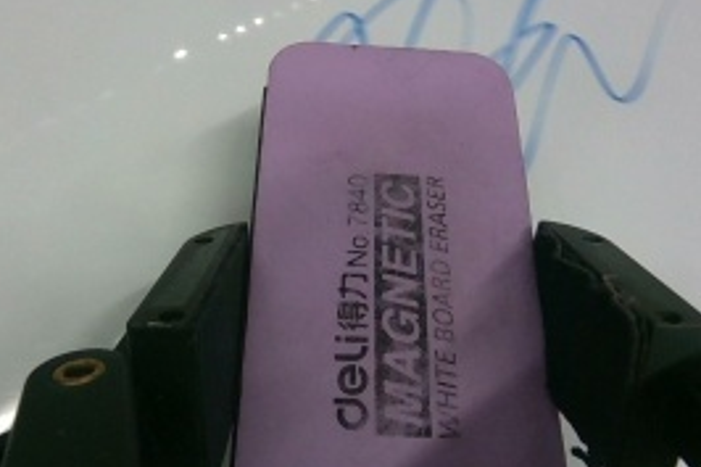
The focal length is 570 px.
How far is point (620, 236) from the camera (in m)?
0.14
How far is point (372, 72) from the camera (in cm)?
10.3
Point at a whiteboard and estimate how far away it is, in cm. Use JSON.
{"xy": [22, 101], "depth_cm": 14.2}
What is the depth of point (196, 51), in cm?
15.2
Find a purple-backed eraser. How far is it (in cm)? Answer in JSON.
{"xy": [401, 463], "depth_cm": 7.7}
